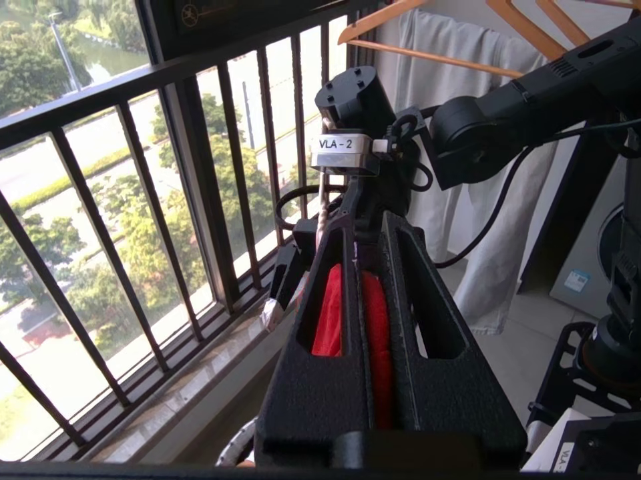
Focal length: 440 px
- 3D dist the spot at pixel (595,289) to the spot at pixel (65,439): 1.72 m
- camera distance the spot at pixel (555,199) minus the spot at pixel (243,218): 0.20 m
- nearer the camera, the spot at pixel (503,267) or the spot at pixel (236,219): the spot at pixel (503,267)
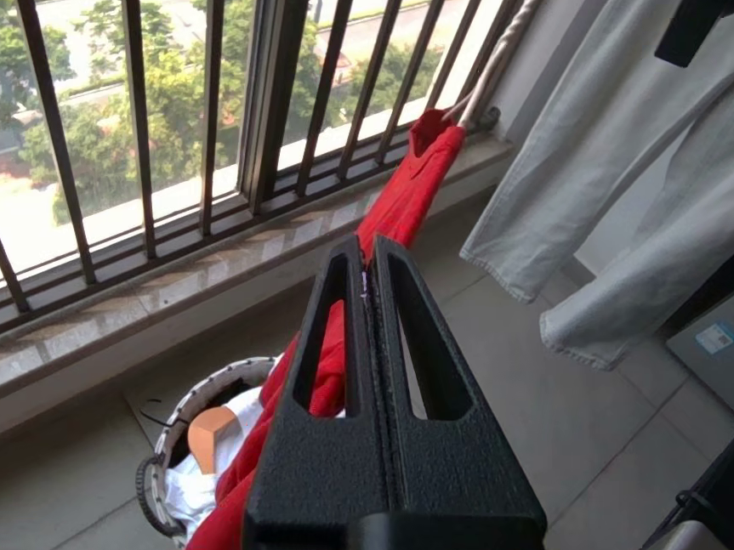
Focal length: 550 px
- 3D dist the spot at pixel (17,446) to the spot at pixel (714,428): 1.72 m
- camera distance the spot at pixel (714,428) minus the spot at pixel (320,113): 0.43 m
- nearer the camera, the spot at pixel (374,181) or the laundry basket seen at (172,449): the laundry basket seen at (172,449)
